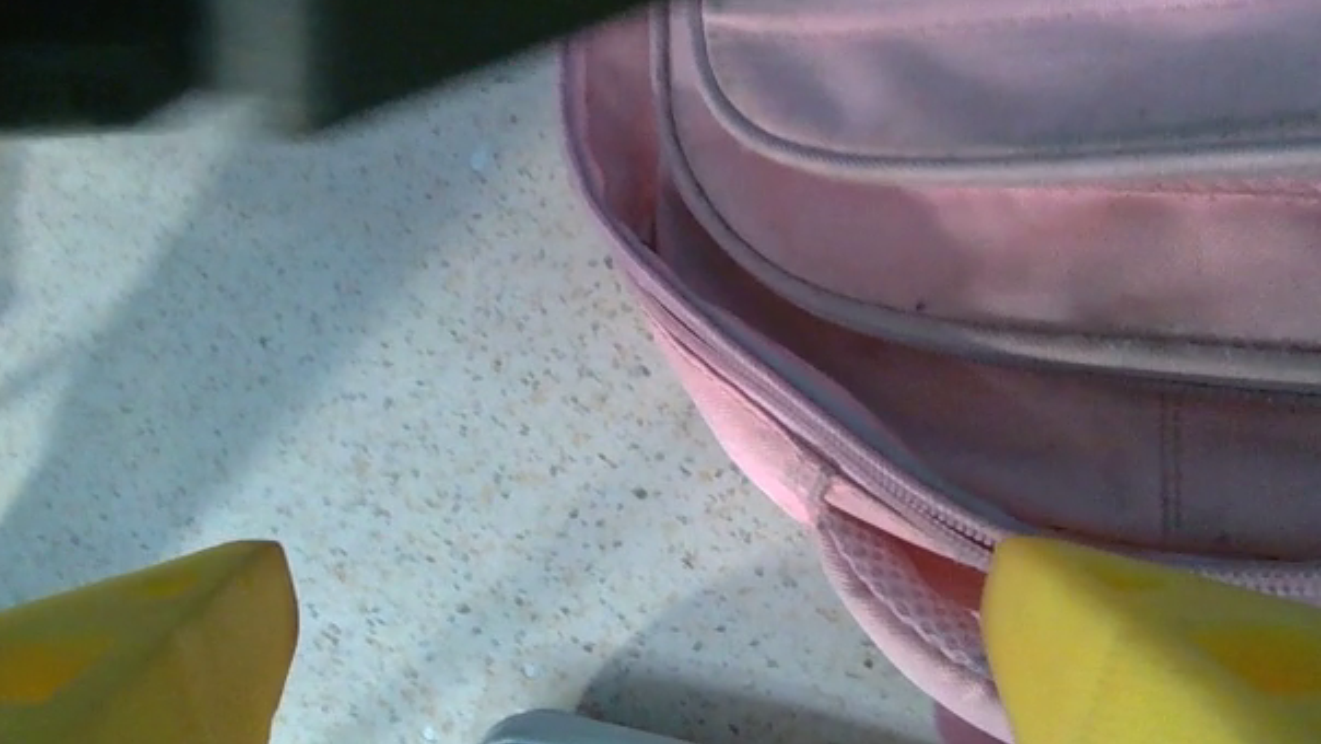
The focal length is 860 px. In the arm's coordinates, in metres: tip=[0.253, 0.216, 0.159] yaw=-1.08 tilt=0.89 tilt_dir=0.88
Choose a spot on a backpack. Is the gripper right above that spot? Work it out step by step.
Backpack: pixel (987, 169)
Where the gripper would land: (831, 579)
Error right in the picture ≈ 0.040 m
Error up in the picture ≈ 0.071 m
Picture right, in the arm's axes = (cos(yaw), sin(yaw)) = (cos(-1.08), sin(-1.08)) = (0.471, -0.882)
Picture up, in the arm's axes = (-sin(yaw), cos(yaw)) = (0.882, 0.471)
Move = error right × picture right + error up × picture up = 0.040 × (0.471, -0.882) + 0.071 × (0.882, 0.471) = (0.081, -0.002) m
New position = tip + move = (0.253, 0.216) + (0.081, -0.002) = (0.334, 0.214) m
Distance to move = √(0.081² + (-0.002)²) = 0.081 m
Lined up (within 0.02 m)? 0.081 ≥ 0.02, so no
